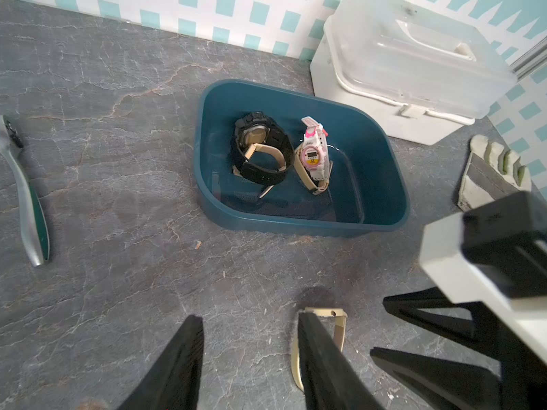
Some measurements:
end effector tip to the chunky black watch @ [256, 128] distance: 220 millimeters
